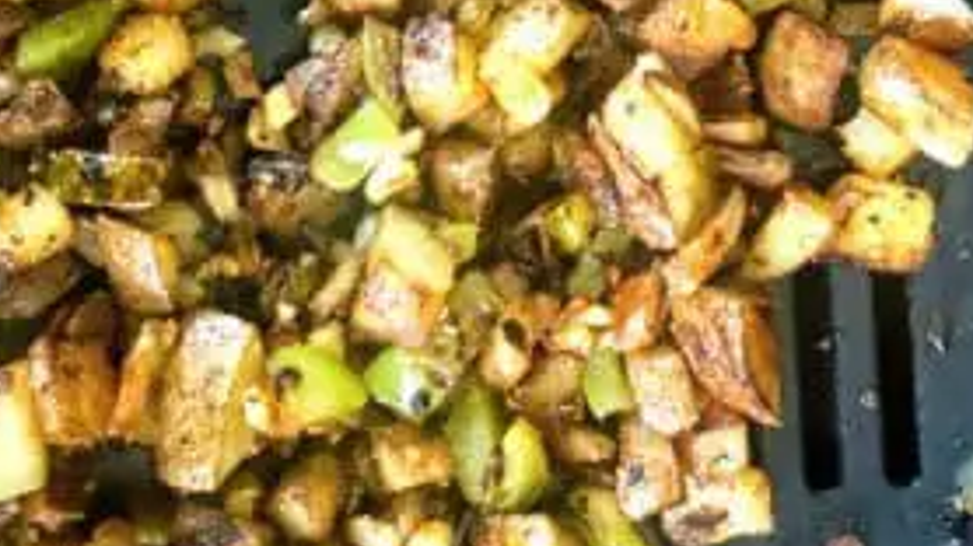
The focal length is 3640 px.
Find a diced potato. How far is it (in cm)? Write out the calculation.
Location: (208, 400)
Edges: (190, 491), (225, 316)
Size in the image = sqrt((225 - 190)^2 + (491 - 316)^2) = 178 px
Actual size ≈ 2.6 cm
Depth = focal length * actual size / size in the image = 3640 * 2.6 / 178 = 53.2 cm
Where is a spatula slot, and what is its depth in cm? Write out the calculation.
Location: (817, 379)
Edges: (810, 267), (824, 488)
Size in the image = sqrt((824 - 810)^2 + (488 - 267)^2) = 221 px
Actual size ≈ 3.4 cm
Depth = focal length * actual size / size in the image = 3640 * 3.4 / 221 = 56.0 cm
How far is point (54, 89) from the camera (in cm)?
53.1
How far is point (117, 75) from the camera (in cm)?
53.0
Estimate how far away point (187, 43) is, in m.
0.535
